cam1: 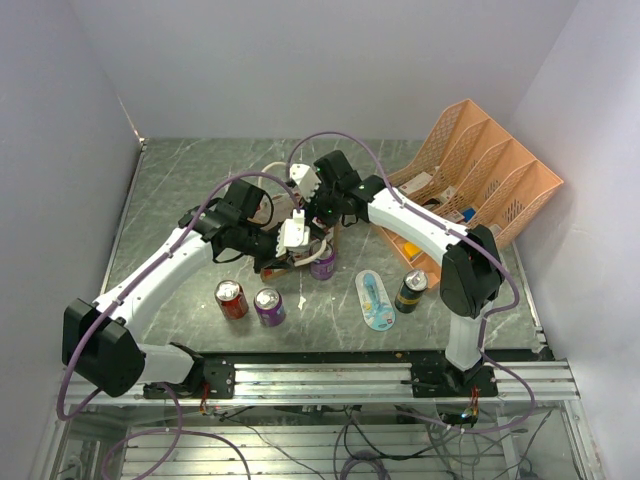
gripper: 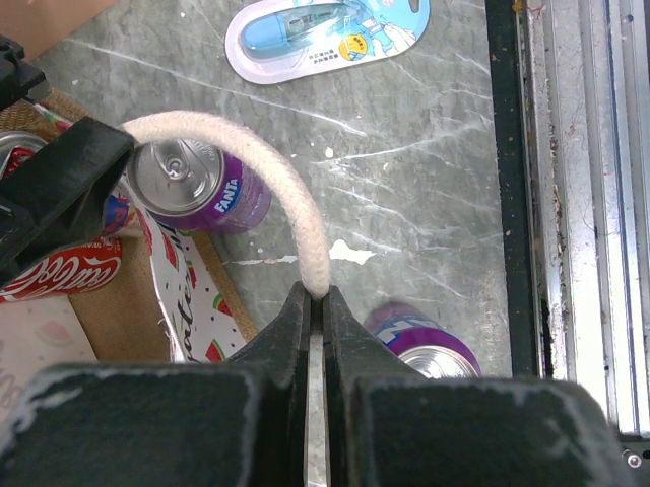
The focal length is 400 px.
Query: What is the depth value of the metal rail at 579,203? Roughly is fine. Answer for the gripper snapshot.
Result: 31 cm
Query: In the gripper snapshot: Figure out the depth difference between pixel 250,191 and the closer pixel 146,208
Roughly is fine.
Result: 3 cm
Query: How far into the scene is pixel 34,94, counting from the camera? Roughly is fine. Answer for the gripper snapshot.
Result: 14 cm
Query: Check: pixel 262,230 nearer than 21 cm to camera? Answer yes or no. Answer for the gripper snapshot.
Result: no
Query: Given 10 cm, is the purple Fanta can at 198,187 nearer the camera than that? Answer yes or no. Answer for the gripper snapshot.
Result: no
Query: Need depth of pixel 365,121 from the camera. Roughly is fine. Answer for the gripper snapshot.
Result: 32 cm
